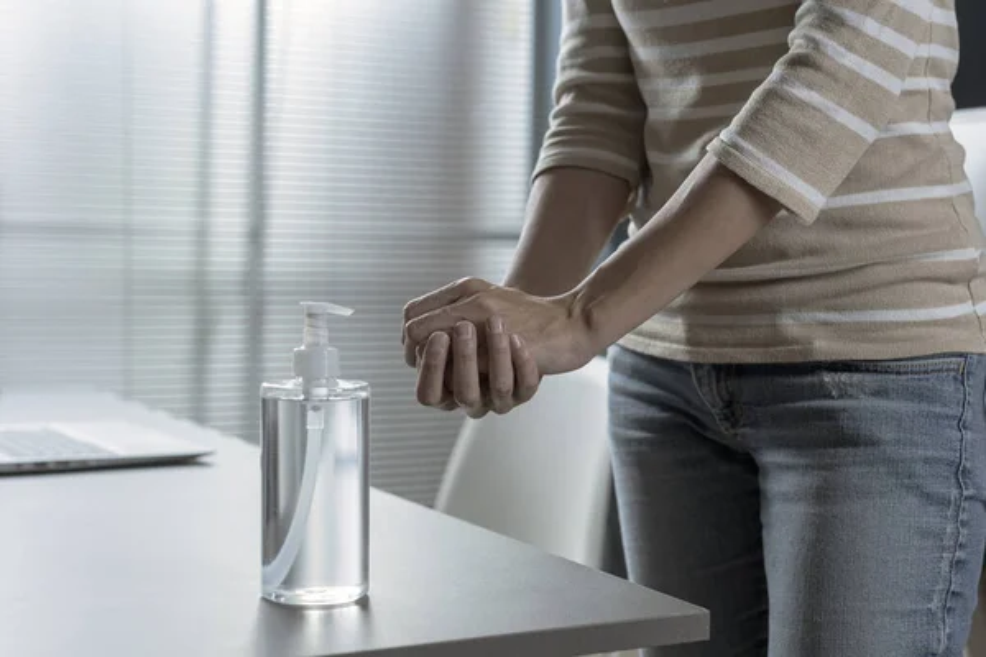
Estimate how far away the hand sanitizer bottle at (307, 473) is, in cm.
165.6
